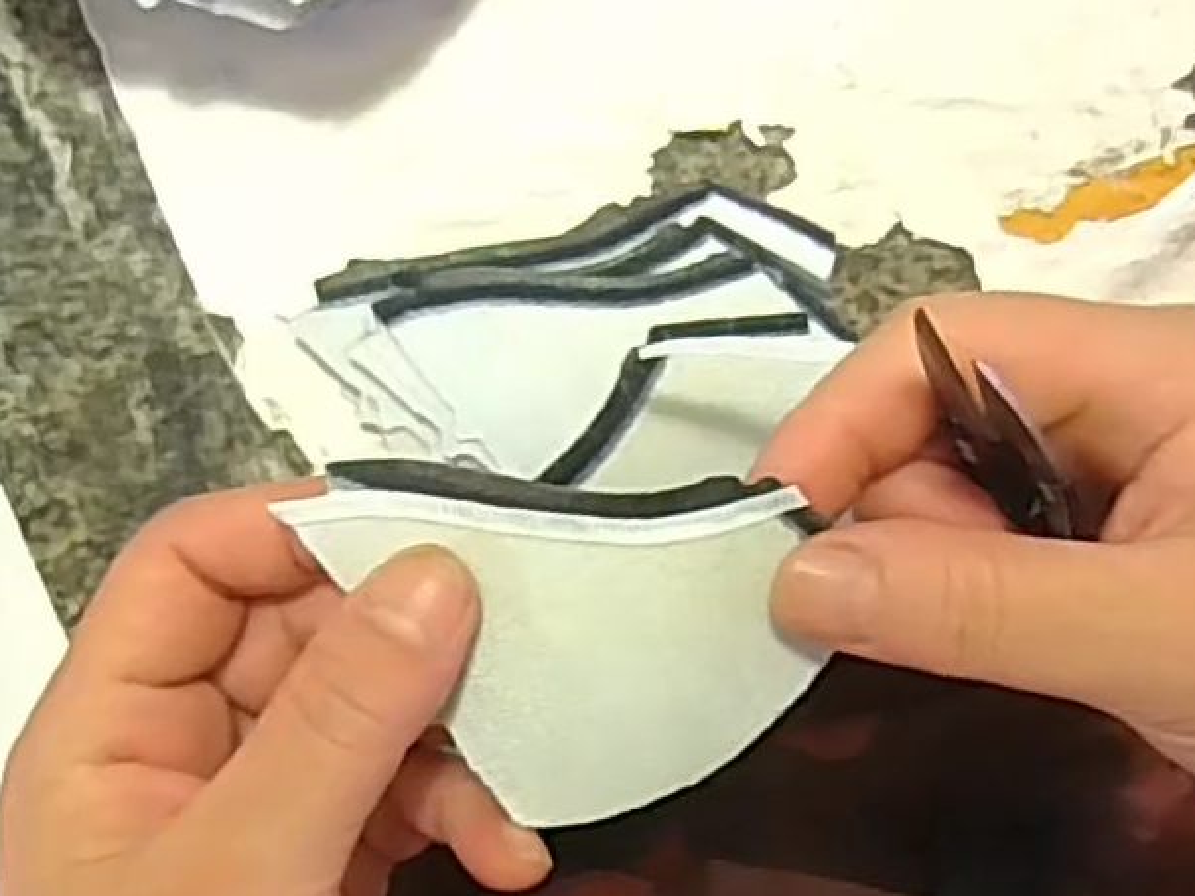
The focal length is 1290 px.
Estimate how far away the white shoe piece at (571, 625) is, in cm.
20.8
